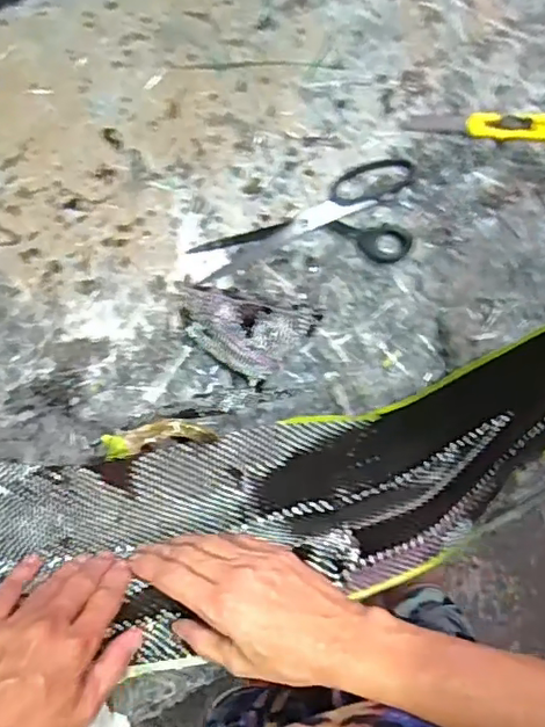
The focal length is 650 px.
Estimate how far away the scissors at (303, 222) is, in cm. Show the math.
Edge pixels: (189, 253), (400, 231)
Physical span across the view: about 21.3 cm
Span in the image = sqrt((400 - 189)^2 + (253 - 231)^2) = 212 px
Distance from the camera = focal length * physical span / span in the image = 650 * 21.3 / 212 = 65.3 cm
